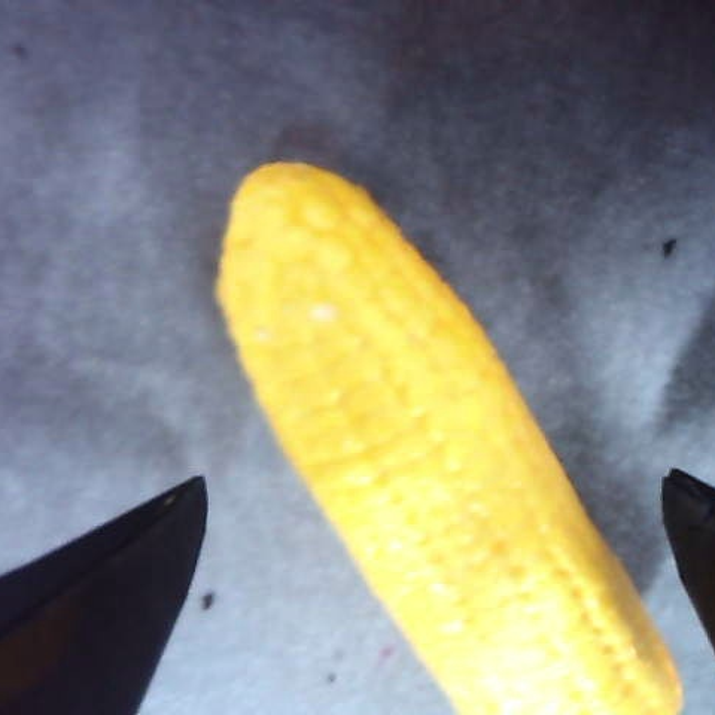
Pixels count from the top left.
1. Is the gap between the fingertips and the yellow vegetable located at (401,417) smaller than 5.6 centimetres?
Yes
